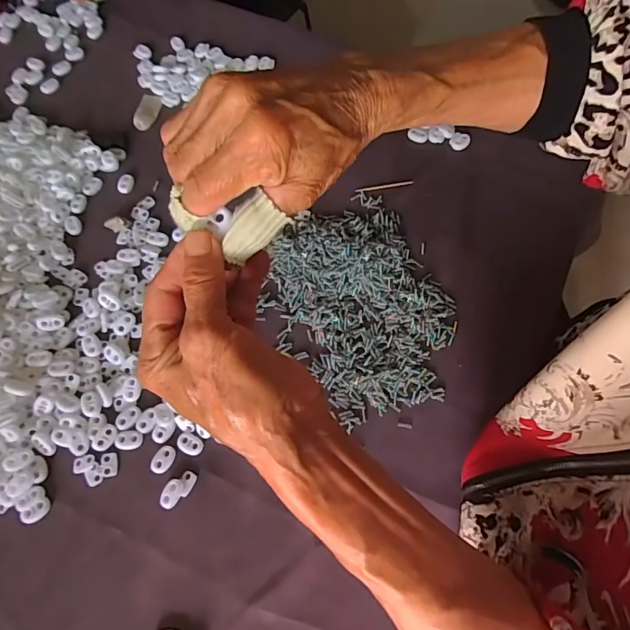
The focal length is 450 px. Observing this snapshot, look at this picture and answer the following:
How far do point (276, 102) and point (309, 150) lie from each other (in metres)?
0.024

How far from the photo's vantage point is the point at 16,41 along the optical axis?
0.581 meters

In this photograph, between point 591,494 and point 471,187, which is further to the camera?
point 471,187

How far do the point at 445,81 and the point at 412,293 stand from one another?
8.41 inches

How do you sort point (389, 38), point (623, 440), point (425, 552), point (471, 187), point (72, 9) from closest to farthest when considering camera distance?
point (425, 552) < point (623, 440) < point (471, 187) < point (72, 9) < point (389, 38)

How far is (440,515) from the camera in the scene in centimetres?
35.6

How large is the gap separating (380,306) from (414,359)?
5.9cm

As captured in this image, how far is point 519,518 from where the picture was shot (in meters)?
0.313

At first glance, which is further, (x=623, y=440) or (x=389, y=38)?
(x=389, y=38)

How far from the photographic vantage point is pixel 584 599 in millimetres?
254

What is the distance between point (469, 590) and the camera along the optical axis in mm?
224

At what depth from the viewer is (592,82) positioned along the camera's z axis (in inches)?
10.77

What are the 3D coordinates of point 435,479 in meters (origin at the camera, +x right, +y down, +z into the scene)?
(0.097, 0.133, 0.367)

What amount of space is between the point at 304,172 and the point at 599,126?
0.661 ft

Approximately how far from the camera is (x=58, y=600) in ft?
1.114

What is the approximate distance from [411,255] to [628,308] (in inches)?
9.19

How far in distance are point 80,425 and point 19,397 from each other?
0.184ft

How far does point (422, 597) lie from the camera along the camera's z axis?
21.5 cm

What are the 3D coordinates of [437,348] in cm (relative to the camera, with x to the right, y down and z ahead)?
(11.1, 3.0, 41.1)

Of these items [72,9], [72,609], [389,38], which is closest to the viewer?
[72,609]

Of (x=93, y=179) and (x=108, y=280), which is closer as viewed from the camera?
(x=108, y=280)

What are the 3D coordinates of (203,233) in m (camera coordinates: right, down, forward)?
(-0.054, -0.039, 0.219)

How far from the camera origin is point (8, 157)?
48.3cm
